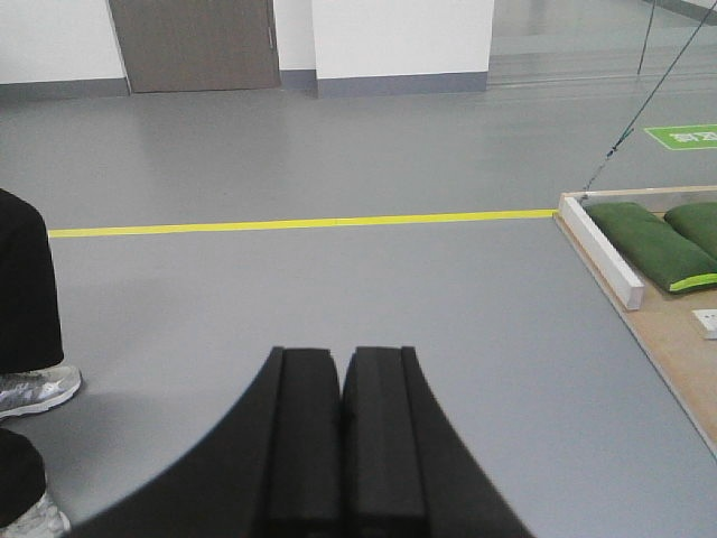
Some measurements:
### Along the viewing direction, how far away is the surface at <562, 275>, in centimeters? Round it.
Looks like 161 centimeters.

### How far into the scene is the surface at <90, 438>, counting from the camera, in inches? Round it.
Looks like 47 inches.

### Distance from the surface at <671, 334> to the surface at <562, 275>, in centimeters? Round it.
It comes to 33 centimeters.

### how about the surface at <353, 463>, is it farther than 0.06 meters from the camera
Yes.

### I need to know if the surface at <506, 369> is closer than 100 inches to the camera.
Yes.

